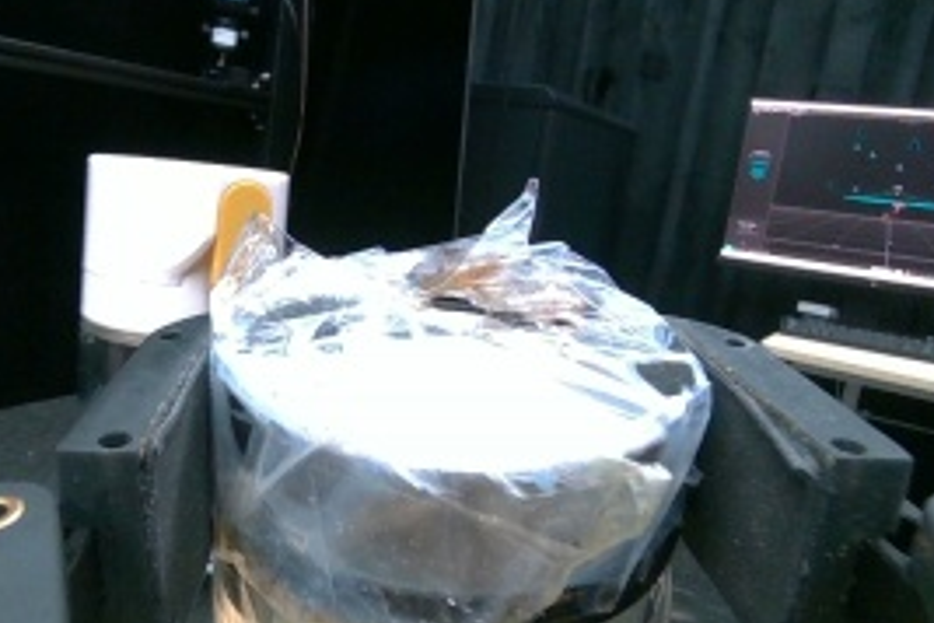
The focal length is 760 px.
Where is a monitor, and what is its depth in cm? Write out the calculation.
Position in the image: (921, 201)
Edges: (916, 287), (926, 109)
Span in the image = √((926 - 916)² + (287 - 109)²) = 178 px
Physical span ≈ 34.9 cm
Distance = focal length · physical span / span in the image = 760 · 34.9 / 178 = 149.0 cm
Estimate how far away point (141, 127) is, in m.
1.307
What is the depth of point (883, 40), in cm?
171.0
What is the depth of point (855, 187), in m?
1.541
